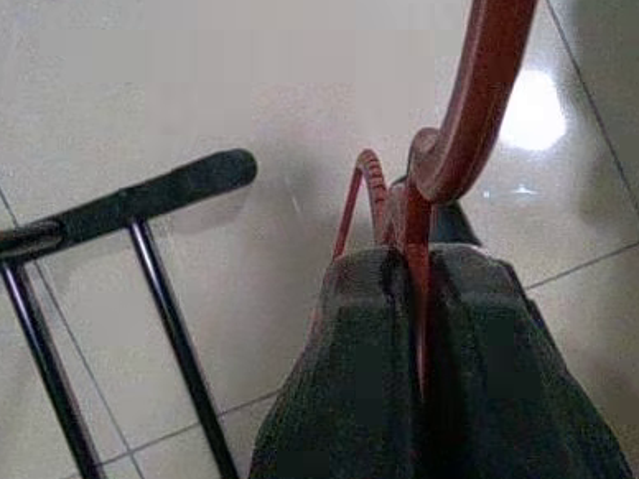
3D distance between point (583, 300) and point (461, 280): 0.590 m
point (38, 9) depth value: 0.656 m
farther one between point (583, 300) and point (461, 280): point (583, 300)
